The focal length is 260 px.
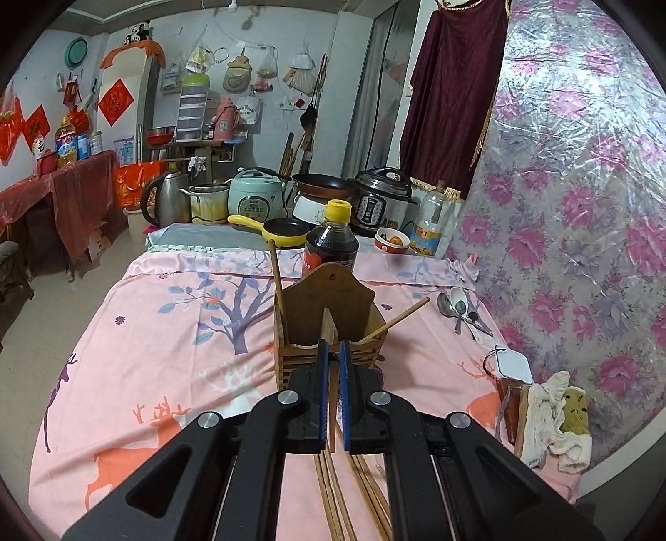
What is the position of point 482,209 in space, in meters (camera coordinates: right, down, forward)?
(0.458, -0.229, 0.677)

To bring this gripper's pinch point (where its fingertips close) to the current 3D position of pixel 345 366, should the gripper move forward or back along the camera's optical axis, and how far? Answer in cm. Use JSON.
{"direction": "back", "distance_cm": 2.7}

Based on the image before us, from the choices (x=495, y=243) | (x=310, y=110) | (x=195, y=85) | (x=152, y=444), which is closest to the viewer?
(x=152, y=444)

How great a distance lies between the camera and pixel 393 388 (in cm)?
40.3

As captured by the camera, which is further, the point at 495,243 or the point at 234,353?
the point at 495,243

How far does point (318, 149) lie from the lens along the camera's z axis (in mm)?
2081

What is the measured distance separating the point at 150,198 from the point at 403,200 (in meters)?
1.028

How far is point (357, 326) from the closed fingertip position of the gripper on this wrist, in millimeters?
257

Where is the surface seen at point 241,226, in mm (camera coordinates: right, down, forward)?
(-331, -204, 856)

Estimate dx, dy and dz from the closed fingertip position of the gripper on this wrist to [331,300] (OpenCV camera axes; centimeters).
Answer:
(-0.3, -1.2, 22.2)

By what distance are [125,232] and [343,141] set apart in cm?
212.5

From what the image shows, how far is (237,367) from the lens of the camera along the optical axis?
38.2cm

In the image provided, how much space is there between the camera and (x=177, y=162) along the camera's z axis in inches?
64.50

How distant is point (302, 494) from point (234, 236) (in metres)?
0.737

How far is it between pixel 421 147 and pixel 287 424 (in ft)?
3.877

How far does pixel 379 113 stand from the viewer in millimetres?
1965

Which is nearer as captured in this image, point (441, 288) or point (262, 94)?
point (441, 288)

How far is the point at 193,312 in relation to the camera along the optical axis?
46.0cm

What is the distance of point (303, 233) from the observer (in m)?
0.785

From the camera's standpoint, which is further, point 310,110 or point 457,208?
point 310,110

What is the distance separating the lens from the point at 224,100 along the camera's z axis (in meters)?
1.521

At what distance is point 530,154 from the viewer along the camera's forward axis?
18.19 inches

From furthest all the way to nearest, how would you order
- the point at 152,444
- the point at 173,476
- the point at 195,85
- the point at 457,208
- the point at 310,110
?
the point at 310,110 → the point at 195,85 → the point at 457,208 → the point at 152,444 → the point at 173,476

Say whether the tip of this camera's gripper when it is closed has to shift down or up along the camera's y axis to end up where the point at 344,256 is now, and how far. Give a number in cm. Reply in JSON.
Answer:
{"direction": "up", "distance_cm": 7.0}

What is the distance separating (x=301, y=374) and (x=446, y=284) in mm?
730

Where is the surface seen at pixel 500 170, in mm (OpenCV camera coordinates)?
(482, -327, 574)

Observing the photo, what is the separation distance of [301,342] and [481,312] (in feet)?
1.798
